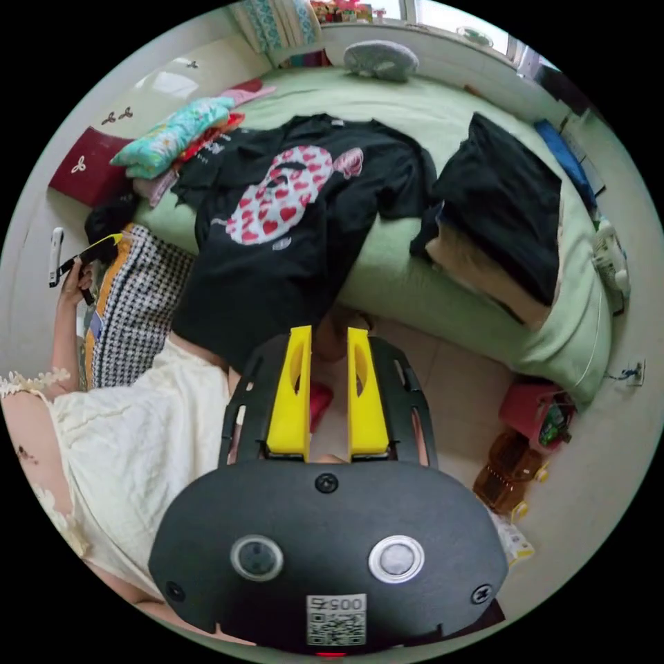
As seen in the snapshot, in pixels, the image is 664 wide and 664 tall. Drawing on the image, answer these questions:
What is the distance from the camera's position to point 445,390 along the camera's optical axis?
748 millimetres

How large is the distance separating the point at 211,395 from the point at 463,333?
0.516 meters

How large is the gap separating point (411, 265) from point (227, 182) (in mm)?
570

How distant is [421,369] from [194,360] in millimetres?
802

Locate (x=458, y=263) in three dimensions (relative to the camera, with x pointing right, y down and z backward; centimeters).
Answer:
(20.2, -11.5, -26.4)

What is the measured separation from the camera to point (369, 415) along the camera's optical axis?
0.230 ft

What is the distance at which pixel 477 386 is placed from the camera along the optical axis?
0.721 m

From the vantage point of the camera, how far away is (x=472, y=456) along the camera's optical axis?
681 millimetres

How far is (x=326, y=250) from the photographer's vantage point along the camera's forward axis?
0.361 metres

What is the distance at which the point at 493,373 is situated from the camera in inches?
27.95

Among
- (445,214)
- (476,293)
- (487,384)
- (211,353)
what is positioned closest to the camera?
(445,214)

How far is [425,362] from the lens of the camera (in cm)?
77.6

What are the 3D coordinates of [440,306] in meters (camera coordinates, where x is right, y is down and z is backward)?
(0.210, -0.056, -0.347)

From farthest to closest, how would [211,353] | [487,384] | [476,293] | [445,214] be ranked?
[487,384] > [211,353] > [476,293] > [445,214]

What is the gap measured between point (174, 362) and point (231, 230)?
0.334 meters

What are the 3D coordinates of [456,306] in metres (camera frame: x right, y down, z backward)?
(0.241, -0.057, -0.335)

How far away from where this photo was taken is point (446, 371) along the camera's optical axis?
2.477 ft

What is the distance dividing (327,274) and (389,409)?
0.332 metres

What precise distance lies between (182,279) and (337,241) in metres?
0.763

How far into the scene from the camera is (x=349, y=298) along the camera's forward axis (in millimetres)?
418

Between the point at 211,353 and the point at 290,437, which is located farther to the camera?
the point at 211,353

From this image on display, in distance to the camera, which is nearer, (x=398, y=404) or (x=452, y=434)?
(x=398, y=404)
